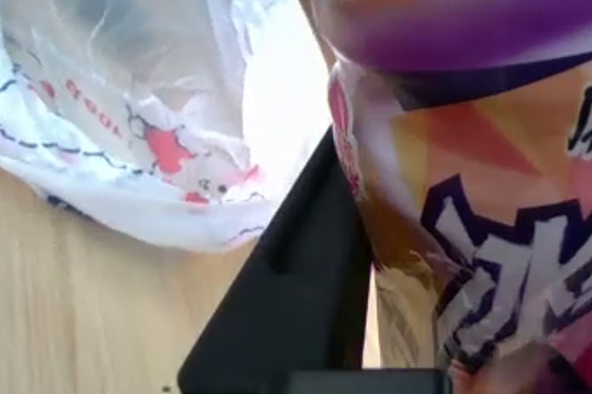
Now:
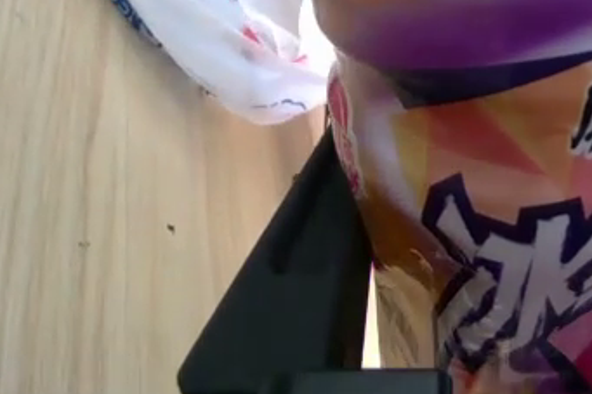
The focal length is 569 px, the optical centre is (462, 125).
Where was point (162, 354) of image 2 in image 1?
out of view
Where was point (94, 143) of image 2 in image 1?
[78, 356]
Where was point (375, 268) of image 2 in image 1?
on the gripper
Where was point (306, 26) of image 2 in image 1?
[251, 137]
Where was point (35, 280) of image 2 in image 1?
out of view
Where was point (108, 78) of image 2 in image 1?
[77, 286]
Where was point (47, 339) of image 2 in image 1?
out of view
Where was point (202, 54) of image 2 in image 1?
[155, 226]
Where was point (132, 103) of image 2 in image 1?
[105, 294]
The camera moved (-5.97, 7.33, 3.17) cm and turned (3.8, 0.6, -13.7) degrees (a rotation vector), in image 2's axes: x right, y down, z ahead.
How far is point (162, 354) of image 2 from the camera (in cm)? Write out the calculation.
In image 1: out of view, so can't triangulate
Depth ≈ 22.5 cm
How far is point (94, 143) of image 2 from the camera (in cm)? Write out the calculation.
In image 1: (78, 356)
Lens distortion: small
Without the rotation = (78, 356) rotated by (-3.8, -0.6, 13.7) degrees = (10, 300)
Disparity in y = 300 − 143 = 157 px
Pixels from centre = 300 − 125 = 175 px
Depth = (focal length × move down − pixels from centre × move ahead) / disparity = (569 × 7.33 − 175 × 3.17) / 157 = (4170.77 − 554.75) / 157 = 3616.02 / 157 = 23.0 cm
